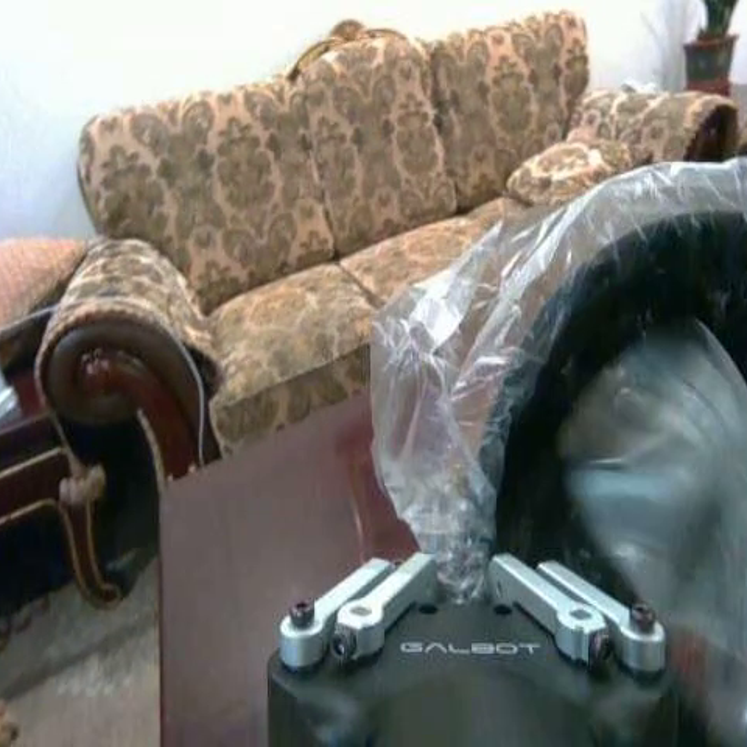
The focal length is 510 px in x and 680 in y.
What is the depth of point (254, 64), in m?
1.996
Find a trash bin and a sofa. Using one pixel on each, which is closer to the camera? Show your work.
Trash bin: pixel (733, 405), depth ≈ 27.0 cm
Sofa: pixel (358, 201), depth ≈ 194.9 cm
Compare the depths: 27.0 < 194.9
Closer: trash bin
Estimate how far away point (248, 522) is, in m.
0.820
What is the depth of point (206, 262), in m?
1.756
